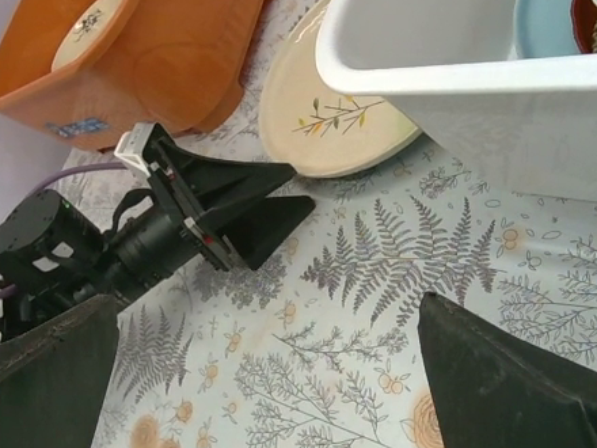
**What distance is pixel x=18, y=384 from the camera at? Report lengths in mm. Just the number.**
88

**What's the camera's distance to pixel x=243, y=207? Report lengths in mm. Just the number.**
412

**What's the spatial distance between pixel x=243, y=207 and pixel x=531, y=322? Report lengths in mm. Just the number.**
215

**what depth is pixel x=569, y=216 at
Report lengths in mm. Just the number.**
325

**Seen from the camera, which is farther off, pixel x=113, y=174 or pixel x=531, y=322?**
pixel x=113, y=174

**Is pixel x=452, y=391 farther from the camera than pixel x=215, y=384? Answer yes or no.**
No

